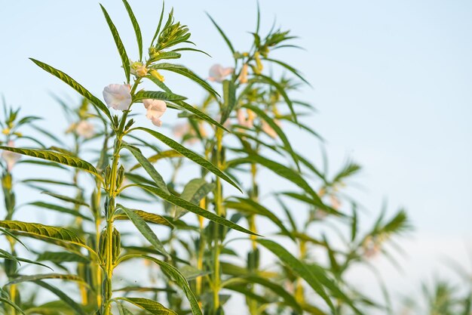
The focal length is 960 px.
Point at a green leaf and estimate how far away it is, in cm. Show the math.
Location: (194, 209)
Opposite edges: (139, 185), (255, 233)
Size in pixels = √((255 - 139)² + (233 - 185)²) = 126 px
Real size ≈ 9.7 cm
Distance from the camera = focal length × real size / size in pixels = 960 × 9.7 / 126 = 73.9 cm
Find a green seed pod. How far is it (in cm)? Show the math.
Location: (116, 245)
Opposite edges: (114, 263), (117, 230)
Size in pixels = √((117 - 114)² + (263 - 230)²) = 33 px
Real size ≈ 2.7 cm
Distance from the camera = focal length × real size / size in pixels = 960 × 2.7 / 33 = 78.5 cm
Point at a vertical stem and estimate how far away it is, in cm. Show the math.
Location: (217, 226)
Opposite edges: (216, 313), (219, 128)
Size in pixels = √((219 - 216)² + (313 - 128)²) = 185 px
Real size ≈ 19.6 cm
Distance from the camera = focal length × real size / size in pixels = 960 × 19.6 / 185 = 101.7 cm
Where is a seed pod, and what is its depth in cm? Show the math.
Location: (102, 245)
Opposite edges: (102, 260), (103, 230)
Size in pixels = √((103 - 102)² + (260 - 230)²) = 30 px
Real size ≈ 2.4 cm
Distance from the camera = focal length × real size / size in pixels = 960 × 2.4 / 30 = 76.8 cm
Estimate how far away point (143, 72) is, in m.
0.778
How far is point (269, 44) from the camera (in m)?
1.061
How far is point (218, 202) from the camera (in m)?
1.024
